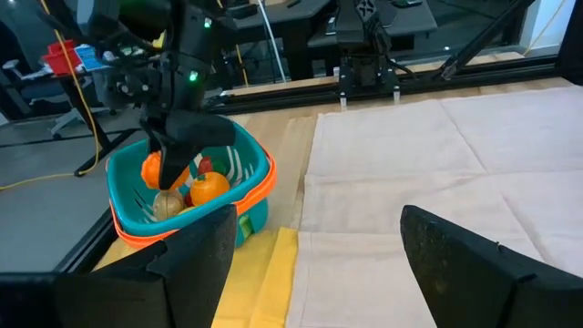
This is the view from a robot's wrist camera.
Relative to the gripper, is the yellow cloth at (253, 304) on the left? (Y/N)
Y
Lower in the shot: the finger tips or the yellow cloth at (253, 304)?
the yellow cloth at (253, 304)
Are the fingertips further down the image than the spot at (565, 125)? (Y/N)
Y
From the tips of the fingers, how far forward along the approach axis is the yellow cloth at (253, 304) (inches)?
4.8 in
